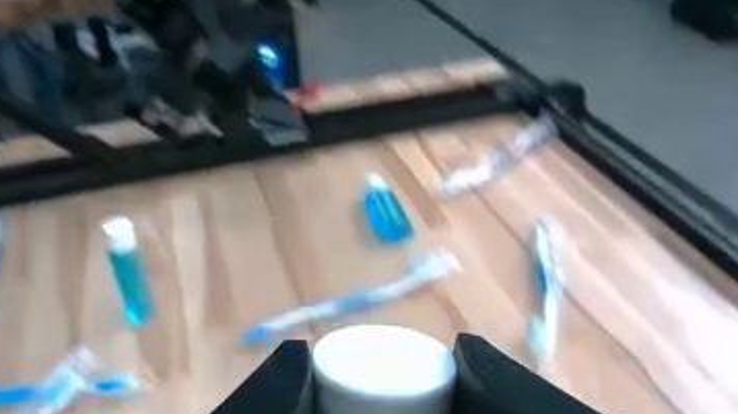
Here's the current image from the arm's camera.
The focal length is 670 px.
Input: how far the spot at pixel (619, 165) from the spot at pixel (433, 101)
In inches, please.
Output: Approx. 9.9 inches.
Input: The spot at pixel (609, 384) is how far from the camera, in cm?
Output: Approx. 48.0 centimetres.
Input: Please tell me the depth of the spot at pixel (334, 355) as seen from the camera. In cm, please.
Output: Approx. 10.4 centimetres.
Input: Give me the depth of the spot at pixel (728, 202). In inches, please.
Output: Approx. 88.1 inches.
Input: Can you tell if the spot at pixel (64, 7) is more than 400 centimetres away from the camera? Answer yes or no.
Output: No.
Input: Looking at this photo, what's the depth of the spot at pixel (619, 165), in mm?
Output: Approx. 719 millimetres.
